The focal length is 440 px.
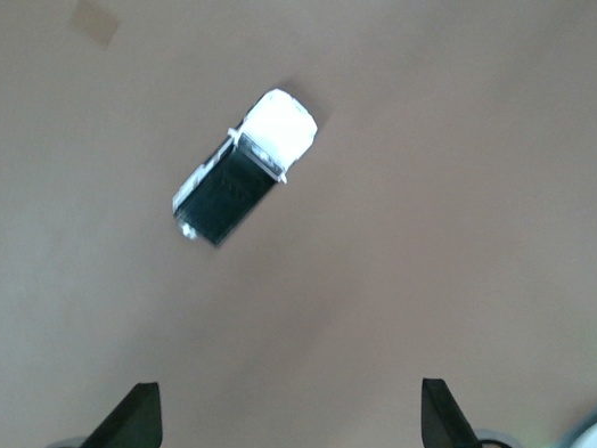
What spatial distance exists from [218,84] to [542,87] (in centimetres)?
27.2

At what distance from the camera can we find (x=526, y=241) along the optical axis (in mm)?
413

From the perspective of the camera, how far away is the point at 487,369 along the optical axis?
0.460 m

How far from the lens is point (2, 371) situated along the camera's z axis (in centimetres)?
40.9

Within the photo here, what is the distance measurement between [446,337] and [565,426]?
0.213 m

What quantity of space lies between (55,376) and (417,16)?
445mm

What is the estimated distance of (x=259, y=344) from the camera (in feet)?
1.392

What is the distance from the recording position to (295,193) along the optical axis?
1.244ft

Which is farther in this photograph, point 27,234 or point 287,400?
point 287,400

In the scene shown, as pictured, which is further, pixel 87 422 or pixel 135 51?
pixel 87 422

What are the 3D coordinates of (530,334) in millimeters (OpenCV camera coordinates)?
(244, 116, 450)

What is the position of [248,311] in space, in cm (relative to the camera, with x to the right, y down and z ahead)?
(-4.5, 8.1, 41.2)

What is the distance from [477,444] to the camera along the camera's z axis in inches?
4.27

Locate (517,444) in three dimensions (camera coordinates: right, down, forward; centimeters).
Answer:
(25.6, 25.6, 49.8)

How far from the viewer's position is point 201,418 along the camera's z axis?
0.446 metres

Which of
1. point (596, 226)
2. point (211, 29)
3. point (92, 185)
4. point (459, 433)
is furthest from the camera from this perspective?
point (596, 226)

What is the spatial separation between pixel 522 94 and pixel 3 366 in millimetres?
516

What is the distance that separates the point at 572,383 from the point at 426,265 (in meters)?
0.244

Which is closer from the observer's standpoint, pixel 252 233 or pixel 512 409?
pixel 252 233

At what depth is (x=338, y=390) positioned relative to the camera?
451 mm

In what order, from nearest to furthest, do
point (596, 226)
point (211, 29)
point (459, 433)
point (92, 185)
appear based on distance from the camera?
point (459, 433) < point (211, 29) < point (92, 185) < point (596, 226)

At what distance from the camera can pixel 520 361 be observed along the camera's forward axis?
460 mm

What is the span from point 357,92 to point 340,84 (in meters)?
0.015
